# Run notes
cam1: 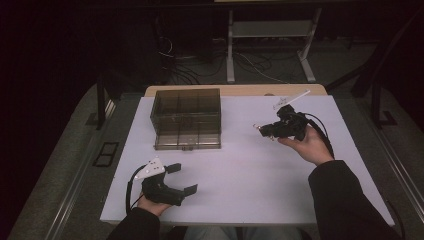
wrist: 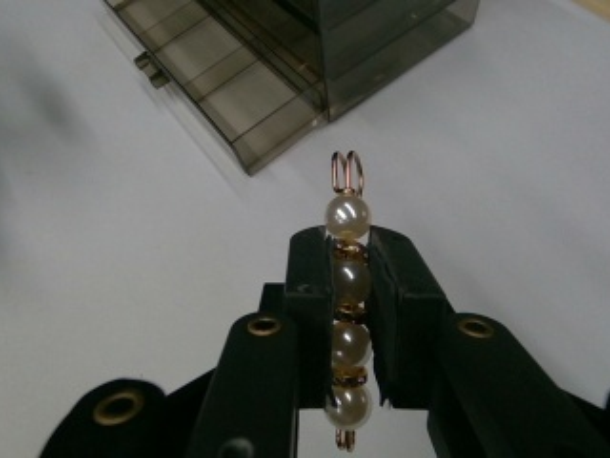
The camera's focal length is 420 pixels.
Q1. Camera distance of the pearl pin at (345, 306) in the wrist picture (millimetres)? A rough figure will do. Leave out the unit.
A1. 88

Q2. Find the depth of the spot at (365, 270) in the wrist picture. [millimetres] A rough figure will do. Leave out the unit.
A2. 89

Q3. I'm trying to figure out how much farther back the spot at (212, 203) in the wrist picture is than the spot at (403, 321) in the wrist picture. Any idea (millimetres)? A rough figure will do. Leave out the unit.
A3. 188

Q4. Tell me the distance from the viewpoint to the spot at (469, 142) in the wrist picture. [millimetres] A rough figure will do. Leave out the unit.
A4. 250

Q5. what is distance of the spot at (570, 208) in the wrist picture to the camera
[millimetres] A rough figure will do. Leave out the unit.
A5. 221

